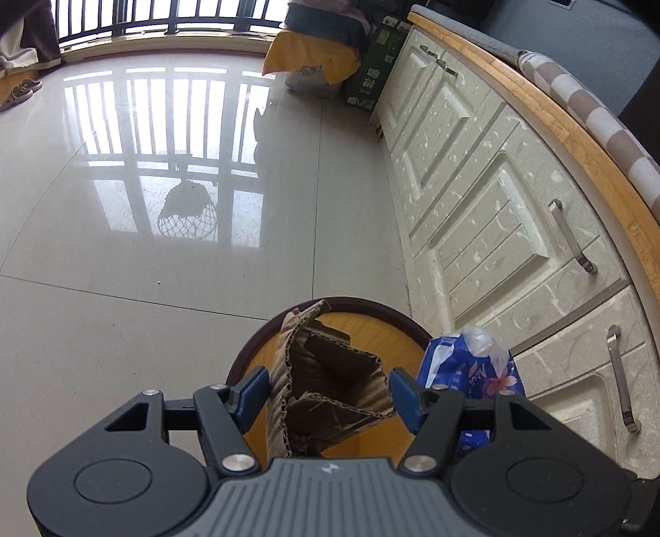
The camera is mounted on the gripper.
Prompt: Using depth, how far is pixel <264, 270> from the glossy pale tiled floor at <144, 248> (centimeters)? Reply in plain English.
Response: Straight-line distance, pixel <264, 270> to the glossy pale tiled floor at <144, 248>: 27.3 centimeters.

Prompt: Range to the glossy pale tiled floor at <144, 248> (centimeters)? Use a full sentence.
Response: The glossy pale tiled floor at <144, 248> sits 56.6 centimeters from the camera.

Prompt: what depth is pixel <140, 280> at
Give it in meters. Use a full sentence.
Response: The z-distance from the camera to pixel <140, 280> is 0.530 meters.

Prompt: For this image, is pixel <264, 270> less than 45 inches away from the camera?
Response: Yes

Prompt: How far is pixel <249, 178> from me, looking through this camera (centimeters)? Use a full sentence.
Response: The camera sees pixel <249, 178> at a depth of 74.8 centimeters.

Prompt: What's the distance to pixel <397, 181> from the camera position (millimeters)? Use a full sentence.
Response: Along the camera's viewing axis, pixel <397, 181> is 794 millimeters out.

